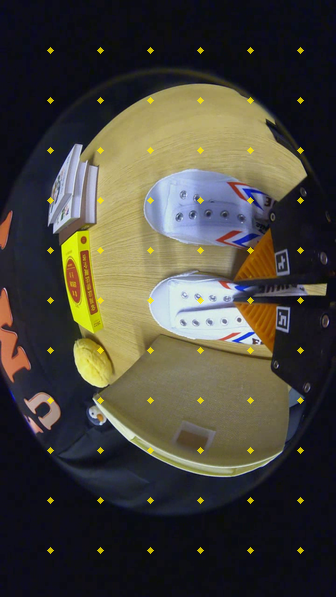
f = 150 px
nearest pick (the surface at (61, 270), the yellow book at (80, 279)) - The yellow book at (80, 279).
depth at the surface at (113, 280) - 24.8 centimetres.
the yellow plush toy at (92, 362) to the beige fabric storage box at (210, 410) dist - 33.3 centimetres.
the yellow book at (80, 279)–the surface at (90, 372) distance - 22.9 centimetres.
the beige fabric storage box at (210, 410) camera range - 10.4 centimetres.
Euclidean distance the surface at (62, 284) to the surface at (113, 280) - 39.6 centimetres.
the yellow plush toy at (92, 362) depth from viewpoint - 29.5 centimetres.
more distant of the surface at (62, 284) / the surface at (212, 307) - The surface at (62, 284).
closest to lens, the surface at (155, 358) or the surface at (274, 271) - The surface at (274, 271).
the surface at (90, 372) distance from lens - 28.9 centimetres.
